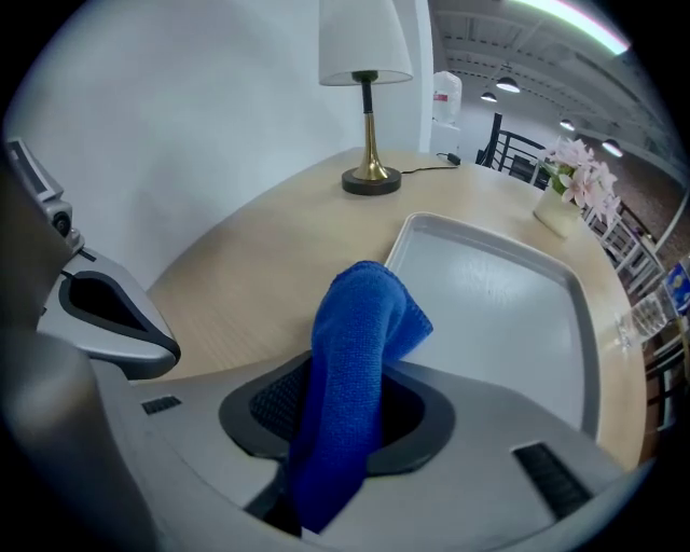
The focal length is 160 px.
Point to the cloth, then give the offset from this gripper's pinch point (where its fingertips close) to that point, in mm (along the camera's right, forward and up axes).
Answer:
(361, 334), offset (17, -27, 22)

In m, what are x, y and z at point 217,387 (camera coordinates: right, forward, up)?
(-0.129, 0.122, -0.118)

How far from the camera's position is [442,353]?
0.11 metres

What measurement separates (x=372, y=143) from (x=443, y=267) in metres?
0.27

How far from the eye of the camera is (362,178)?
0.30m

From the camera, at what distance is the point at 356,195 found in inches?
11.99

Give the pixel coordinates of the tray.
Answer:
[507,313]

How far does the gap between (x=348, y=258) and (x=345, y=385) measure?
15.0 centimetres

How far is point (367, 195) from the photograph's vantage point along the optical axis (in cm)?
30.1

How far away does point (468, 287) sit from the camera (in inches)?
5.41

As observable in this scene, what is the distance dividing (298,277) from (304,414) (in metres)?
0.14

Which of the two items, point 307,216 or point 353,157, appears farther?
point 353,157

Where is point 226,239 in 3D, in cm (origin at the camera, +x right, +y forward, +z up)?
(-21.7, 26.6, 6.4)

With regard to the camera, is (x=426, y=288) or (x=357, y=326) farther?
(x=426, y=288)

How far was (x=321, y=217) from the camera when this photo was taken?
0.874 ft

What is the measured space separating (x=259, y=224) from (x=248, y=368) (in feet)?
0.81

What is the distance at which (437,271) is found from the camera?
15.4cm

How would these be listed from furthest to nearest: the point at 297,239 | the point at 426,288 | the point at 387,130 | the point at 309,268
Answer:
the point at 387,130 → the point at 297,239 → the point at 309,268 → the point at 426,288

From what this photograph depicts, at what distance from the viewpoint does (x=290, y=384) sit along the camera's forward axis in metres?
0.07
